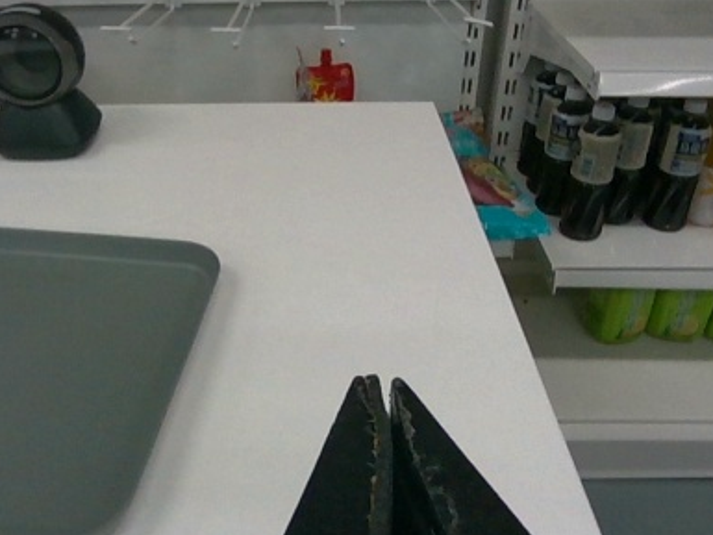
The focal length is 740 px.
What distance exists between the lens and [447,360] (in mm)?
471

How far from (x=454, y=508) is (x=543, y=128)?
45.82 inches

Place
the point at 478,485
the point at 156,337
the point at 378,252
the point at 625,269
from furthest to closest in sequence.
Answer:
the point at 625,269
the point at 378,252
the point at 156,337
the point at 478,485

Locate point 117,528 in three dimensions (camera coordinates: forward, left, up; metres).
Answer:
(0.356, 0.115, -0.126)

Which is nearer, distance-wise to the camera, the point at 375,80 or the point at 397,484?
the point at 397,484

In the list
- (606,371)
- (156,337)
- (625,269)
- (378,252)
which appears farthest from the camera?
(606,371)

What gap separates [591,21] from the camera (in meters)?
1.09

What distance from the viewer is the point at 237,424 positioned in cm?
41.5

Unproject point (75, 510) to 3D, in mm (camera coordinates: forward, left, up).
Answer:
(359, 138, -119)

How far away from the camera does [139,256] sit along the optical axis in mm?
533

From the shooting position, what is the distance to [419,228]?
0.59 meters

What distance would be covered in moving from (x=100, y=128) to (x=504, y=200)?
1.846 feet

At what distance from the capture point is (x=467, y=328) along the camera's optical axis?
49.6 cm

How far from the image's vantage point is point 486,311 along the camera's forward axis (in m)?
0.51

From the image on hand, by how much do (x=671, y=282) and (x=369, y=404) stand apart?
1121 mm

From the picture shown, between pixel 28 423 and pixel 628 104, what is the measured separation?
945 mm

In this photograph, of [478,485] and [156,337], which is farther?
[156,337]

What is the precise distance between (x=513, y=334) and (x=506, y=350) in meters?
0.02

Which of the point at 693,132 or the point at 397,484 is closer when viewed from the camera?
the point at 397,484

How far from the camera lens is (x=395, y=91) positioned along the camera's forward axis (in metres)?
1.26

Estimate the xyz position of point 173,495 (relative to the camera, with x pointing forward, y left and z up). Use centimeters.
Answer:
(37.3, 9.2, -11.5)

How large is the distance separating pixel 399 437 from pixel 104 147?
663 mm

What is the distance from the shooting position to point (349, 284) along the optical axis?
0.53 meters
